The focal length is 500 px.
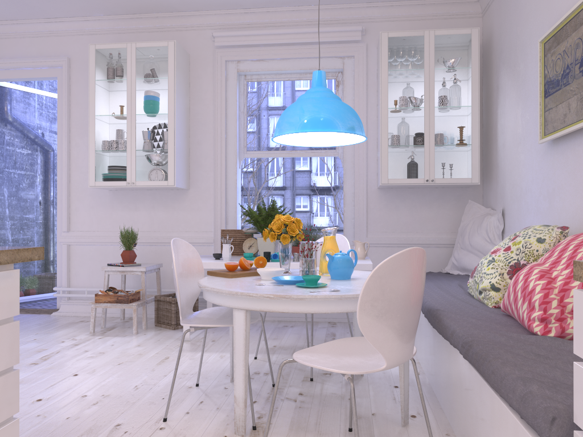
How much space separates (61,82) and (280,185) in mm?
3839

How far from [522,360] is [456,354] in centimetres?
59

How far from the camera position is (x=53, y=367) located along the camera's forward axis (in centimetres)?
321

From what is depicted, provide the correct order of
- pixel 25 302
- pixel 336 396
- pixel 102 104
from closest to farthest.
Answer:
pixel 336 396, pixel 102 104, pixel 25 302

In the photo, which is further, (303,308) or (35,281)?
(35,281)

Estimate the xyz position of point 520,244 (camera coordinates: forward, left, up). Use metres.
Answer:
(2.65, -1.20, -0.14)

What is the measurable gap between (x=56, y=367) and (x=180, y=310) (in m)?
1.30

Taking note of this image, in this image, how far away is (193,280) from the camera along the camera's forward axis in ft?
8.94

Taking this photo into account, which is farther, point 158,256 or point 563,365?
point 158,256

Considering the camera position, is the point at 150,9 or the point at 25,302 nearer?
the point at 150,9

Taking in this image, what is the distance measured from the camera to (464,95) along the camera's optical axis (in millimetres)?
4214

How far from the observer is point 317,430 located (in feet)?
7.36

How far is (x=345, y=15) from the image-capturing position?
4.71 metres

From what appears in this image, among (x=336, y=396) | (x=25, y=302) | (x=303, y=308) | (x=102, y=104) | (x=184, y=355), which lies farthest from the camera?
(x=25, y=302)

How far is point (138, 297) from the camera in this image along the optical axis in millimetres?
4279

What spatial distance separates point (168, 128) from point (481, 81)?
112 inches

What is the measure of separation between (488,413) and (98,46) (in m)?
4.37

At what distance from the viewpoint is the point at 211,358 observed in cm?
342

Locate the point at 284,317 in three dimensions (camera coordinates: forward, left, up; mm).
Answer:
(4714, 66, -928)

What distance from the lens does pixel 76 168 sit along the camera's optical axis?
5022 mm

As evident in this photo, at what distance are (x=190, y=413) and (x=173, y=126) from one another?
2.77 metres

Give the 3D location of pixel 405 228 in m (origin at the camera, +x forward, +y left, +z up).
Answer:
(4.65, -1.05, -0.09)

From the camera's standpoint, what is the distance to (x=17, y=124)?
18.4 feet
